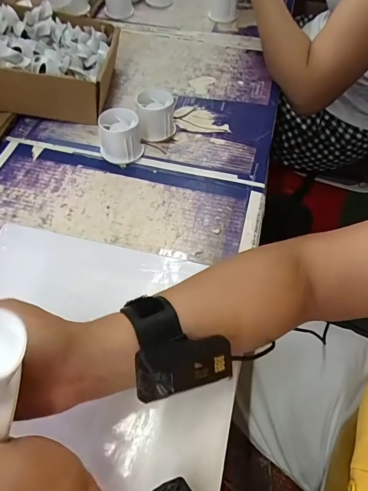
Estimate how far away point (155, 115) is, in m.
0.461
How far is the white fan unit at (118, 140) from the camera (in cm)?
45.7
